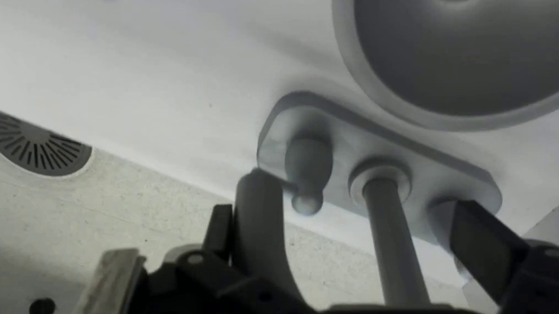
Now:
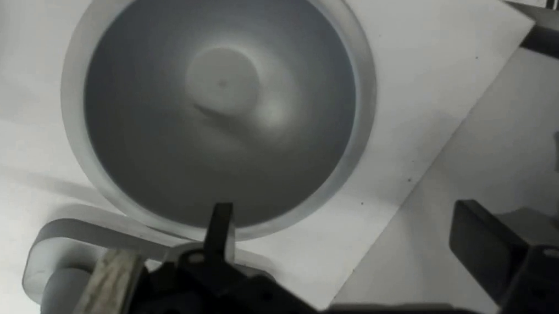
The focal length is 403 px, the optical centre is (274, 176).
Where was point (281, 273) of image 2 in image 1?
[504, 175]
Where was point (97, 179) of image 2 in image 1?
[349, 47]
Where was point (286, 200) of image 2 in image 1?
[550, 82]
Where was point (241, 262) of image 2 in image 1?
[463, 156]
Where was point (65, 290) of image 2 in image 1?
[312, 156]
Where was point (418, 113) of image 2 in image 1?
out of view
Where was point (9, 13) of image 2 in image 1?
out of view
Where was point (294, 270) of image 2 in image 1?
[518, 173]
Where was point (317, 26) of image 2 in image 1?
out of view
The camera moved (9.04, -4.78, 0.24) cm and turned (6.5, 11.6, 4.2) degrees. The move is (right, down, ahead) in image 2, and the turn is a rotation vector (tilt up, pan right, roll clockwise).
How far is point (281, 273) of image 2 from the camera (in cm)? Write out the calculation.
In image 1: (504, 175)
Lens distortion: small
With the camera's turn undone = (504, 175) rotated by (-6.5, -11.6, -4.2) degrees = (407, 206)
Disparity in x = 407 - 281 = 126 px
Pixels from centre = 407 - 274 = 133 px
Depth = (focal length × move right - pixels from centre × move ahead) / disparity = (403 × 9.04 - 133 × 0.24) / 126 = (3643.12 - 31.92) / 126 = 3611.2 / 126 = 28.7 cm
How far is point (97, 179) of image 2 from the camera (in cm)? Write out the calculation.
In image 1: (349, 47)
Lens distortion: small
With the camera's turn undone = (349, 47) rotated by (-6.5, -11.6, -4.2) degrees = (258, 95)
Disparity in x = 258 - 97 = 161 px
Pixels from centre = 258 - 274 = -16 px
Depth = (focal length × move right - pixels from centre × move ahead) / disparity = (403 × 9.04 - (-16) × 0.24) / 161 = (3643.12 - (-3.84)) / 161 = 3646.96 / 161 = 22.7 cm
